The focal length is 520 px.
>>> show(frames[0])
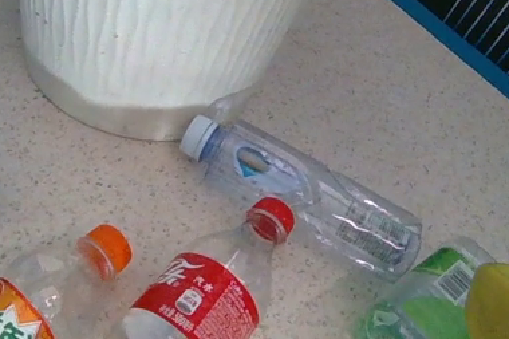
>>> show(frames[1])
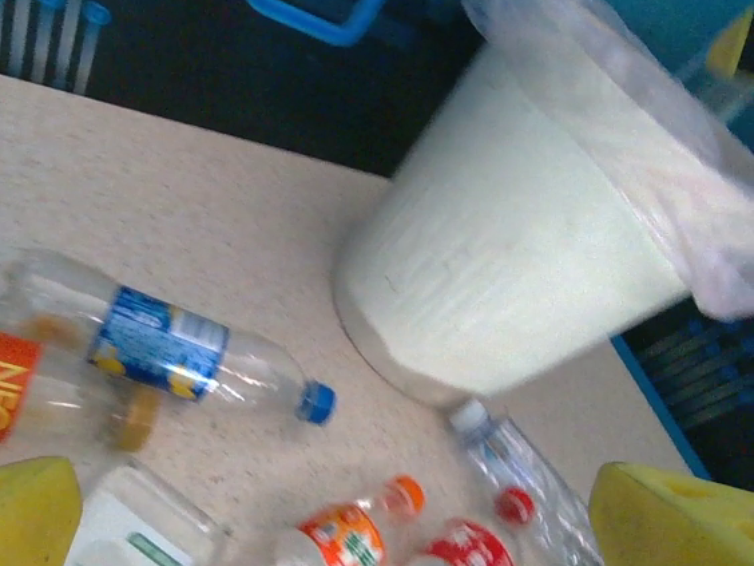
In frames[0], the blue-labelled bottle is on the right.
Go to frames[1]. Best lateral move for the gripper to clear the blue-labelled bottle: right.
